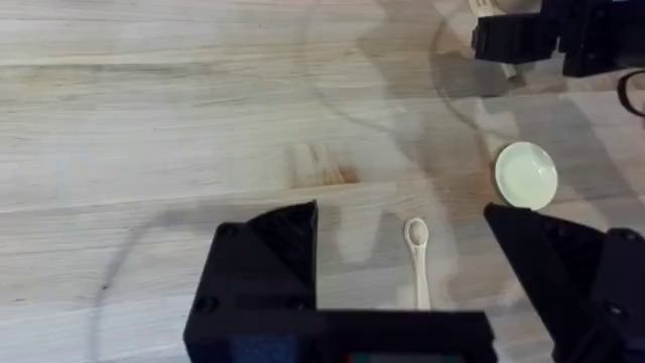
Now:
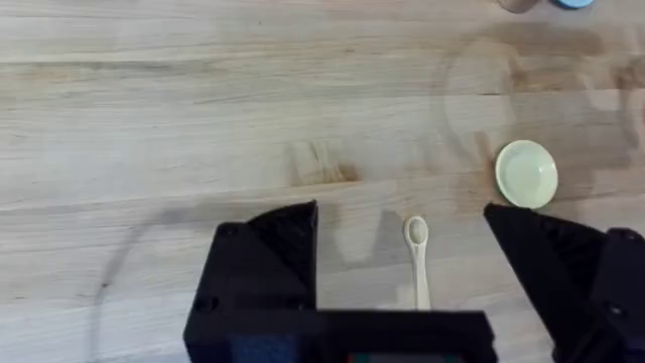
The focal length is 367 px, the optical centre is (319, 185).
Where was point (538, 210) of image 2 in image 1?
[538, 210]
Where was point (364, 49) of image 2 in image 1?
[364, 52]
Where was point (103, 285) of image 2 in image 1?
[103, 287]
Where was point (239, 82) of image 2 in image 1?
[239, 84]
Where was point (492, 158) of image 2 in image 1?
[491, 160]
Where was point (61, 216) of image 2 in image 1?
[62, 218]
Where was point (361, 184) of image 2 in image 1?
[361, 185]
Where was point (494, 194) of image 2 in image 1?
[494, 195]
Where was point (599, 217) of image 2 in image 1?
[599, 217]
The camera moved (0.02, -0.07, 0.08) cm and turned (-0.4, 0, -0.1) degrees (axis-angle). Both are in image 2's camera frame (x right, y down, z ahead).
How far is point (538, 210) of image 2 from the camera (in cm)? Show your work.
In image 1: (538, 210)
Lens distortion: small
Corrected for the turn = (538, 210) rotated by (0.4, 0, 0.1) degrees = (538, 208)
Shift in y = 208 − 210 = -2 px, too small to triangulate
Depth by eye ≈ 43.0 cm
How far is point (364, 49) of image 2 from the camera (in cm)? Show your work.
In image 1: (364, 52)
Lens distortion: small
Corrected for the turn = (364, 52) rotated by (0.4, 0, 0.1) degrees = (364, 49)
Shift in x = 364 − 364 = 0 px, too small to triangulate
Depth by eye ≈ 41.5 cm
